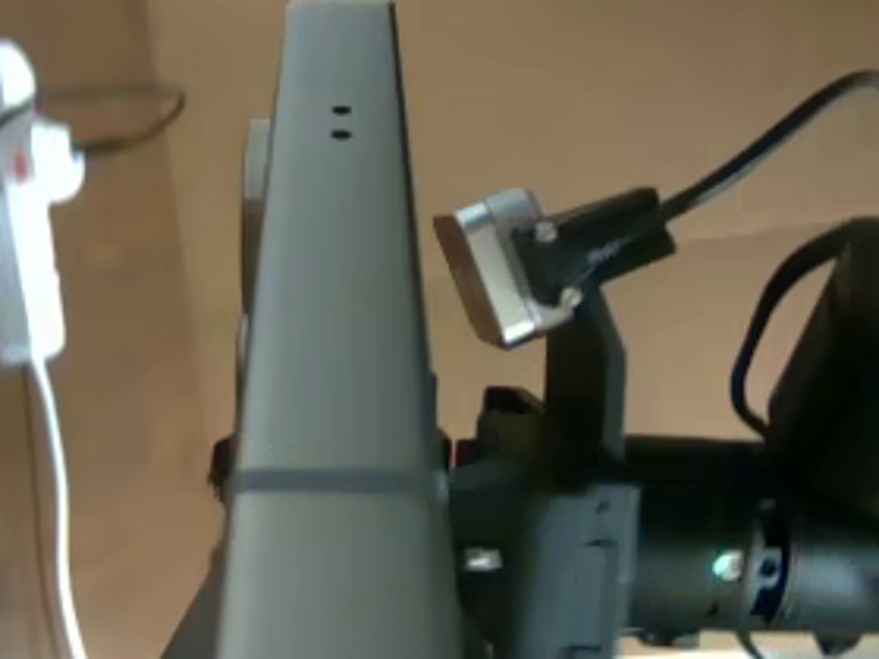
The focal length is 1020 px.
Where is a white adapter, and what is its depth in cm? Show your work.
Location: (23, 161)
Opposite edges: (8, 41), (54, 354)
Apparent size = sqrt((54 - 8)^2 + (354 - 41)^2) = 316 px
Real size ≈ 21.7 cm
Depth = focal length * real size / apparent size = 1020 * 21.7 / 316 = 70.0 cm
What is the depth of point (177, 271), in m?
1.065
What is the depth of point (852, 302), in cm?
26.0
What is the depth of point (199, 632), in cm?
7.6
